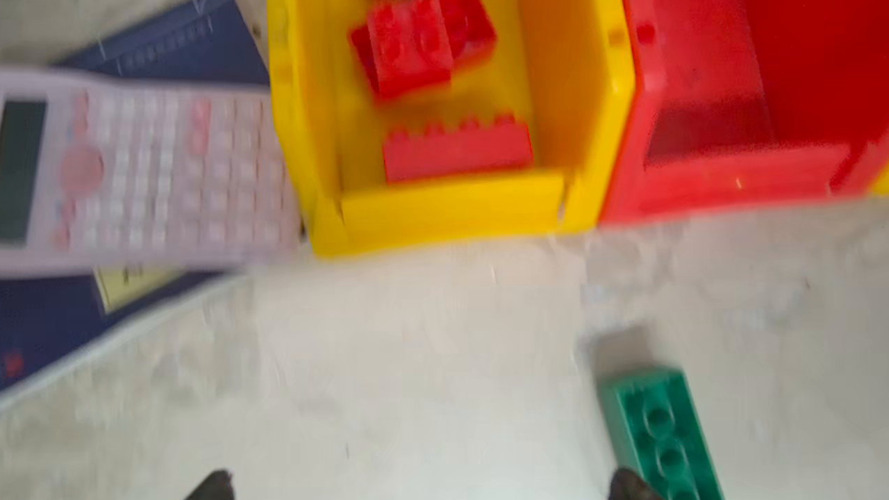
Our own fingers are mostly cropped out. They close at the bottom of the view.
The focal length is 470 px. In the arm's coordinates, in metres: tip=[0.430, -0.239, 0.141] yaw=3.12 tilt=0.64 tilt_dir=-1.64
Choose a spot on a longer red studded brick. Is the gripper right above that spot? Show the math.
Longer red studded brick: pixel (434, 154)
Where the gripper would land: (406, 391)
Offset right in the image ≈ 0.011 m
Offset up in the image ≈ 0.095 m
Image right, in the arm's axes = (cos(yaw), sin(yaw)) = (cos(3.12), sin(3.12)) = (-1.000, 0.022)
Image up, in the arm's axes = (-sin(yaw), cos(yaw)) = (-0.022, -1.000)
Move = offset right * image right + offset up * image up = 0.011 * (-1.000, 0.022) + 0.095 * (-0.022, -1.000) = (-0.013, -0.095) m
Target = tip + move = (0.430, -0.239) + (-0.013, -0.095) = (0.417, -0.334) m
Length of the move = sqrt((-0.013)^2 + (-0.095)^2) = 0.096 m
Lined up (within 0.02 m)? 0.096 >= 0.02, so no
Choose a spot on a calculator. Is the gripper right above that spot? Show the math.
Calculator: pixel (87, 171)
Where the gripper would land: (406, 391)
Offset right in the image ≈ -0.135 m
Offset up in the image ≈ 0.090 m
Image right, in the arm's axes = (cos(yaw), sin(yaw)) = (cos(3.12), sin(3.12)) = (-1.000, 0.022)
Image up, in the arm's axes = (-sin(yaw), cos(yaw)) = (-0.022, -1.000)
Move = offset right * image right + offset up * image up = -0.135 * (-1.000, 0.022) + 0.090 * (-0.022, -1.000) = (0.133, -0.093) m
Target = tip + move = (0.430, -0.239) + (0.133, -0.093) = (0.563, -0.332) m
Length of the move = sqrt(0.133^2 + (-0.093)^2) = 0.162 m
Lined up (within 0.02 m)? 0.162 >= 0.02, so no
